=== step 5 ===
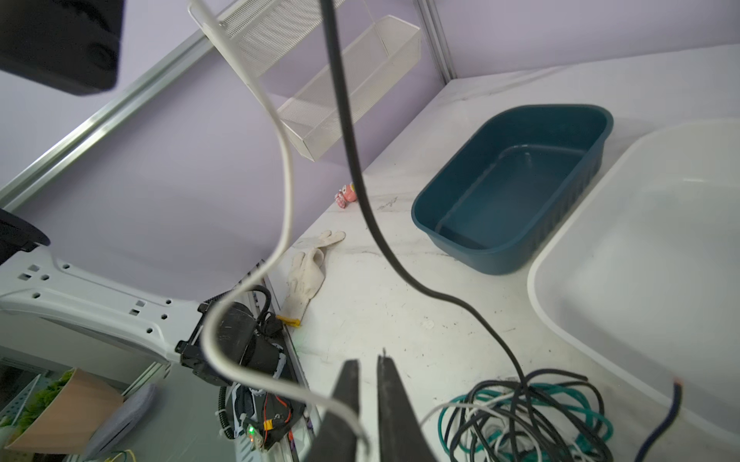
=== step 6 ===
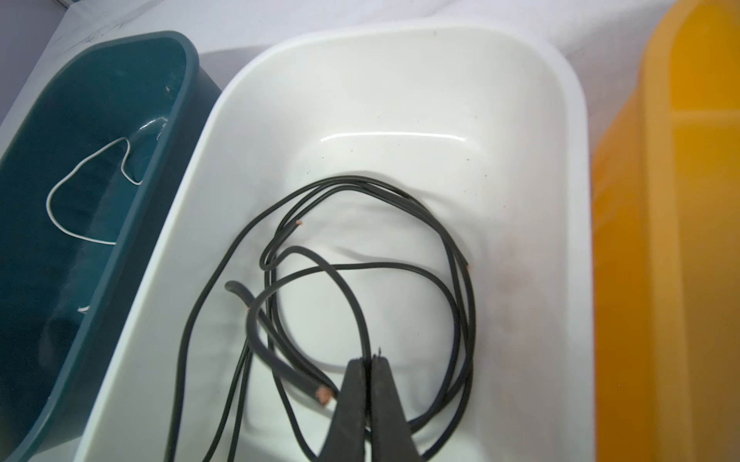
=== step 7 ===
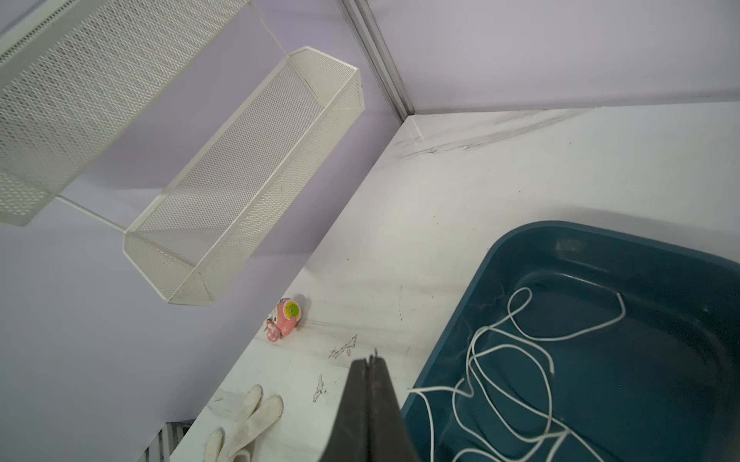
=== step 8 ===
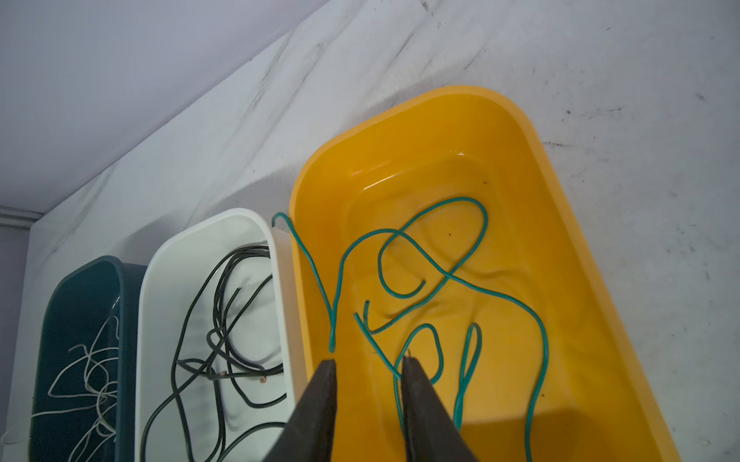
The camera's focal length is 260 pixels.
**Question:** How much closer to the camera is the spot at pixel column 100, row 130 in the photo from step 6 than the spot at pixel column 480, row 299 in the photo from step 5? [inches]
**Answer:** 3.3 inches.

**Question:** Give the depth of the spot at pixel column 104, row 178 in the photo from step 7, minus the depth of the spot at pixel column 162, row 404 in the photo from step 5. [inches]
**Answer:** -8.2 inches.

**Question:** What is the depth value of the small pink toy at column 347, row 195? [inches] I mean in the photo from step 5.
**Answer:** ~23.3 inches.

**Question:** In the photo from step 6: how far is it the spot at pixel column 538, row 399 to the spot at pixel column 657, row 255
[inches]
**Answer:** ~2.0 inches.

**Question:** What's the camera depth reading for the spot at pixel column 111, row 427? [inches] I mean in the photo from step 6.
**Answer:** ~4.1 inches.

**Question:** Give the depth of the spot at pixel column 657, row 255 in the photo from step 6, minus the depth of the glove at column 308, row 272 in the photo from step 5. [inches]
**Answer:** -16.6 inches.

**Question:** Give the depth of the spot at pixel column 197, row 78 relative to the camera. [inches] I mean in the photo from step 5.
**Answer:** ~19.4 inches.

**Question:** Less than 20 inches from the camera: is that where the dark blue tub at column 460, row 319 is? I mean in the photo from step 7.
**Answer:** Yes.

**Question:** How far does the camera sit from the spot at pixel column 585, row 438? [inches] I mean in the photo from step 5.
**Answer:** ~7.4 inches.

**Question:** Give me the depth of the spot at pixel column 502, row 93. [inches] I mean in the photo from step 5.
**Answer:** ~22.0 inches.

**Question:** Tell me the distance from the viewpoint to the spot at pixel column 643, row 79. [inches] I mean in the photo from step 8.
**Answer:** ~7.0 inches.

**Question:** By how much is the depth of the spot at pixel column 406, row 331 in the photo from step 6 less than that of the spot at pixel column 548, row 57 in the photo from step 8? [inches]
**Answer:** 2.6 inches.

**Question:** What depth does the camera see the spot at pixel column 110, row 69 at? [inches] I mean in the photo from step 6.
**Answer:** ~8.2 inches.

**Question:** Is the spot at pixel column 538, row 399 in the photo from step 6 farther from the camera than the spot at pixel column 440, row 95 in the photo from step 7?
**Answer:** No.

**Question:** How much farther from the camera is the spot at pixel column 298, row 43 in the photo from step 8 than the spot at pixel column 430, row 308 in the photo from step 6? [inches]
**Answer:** 7.1 inches.

